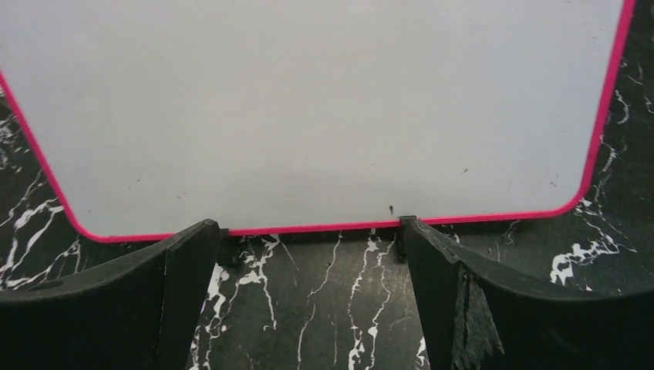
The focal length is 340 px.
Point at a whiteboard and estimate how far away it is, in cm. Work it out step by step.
Position in the image: (282, 116)
Edge pixels: (20, 120), (603, 120)
Span in pixels = 603 - 20 = 583 px
Actual span ≈ 41.6 cm
Depth = focal length × actual span / span in pixels = 340 × 41.6 / 583 = 24.3 cm
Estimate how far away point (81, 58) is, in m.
0.226
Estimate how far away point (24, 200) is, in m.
0.344
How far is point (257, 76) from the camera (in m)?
0.223
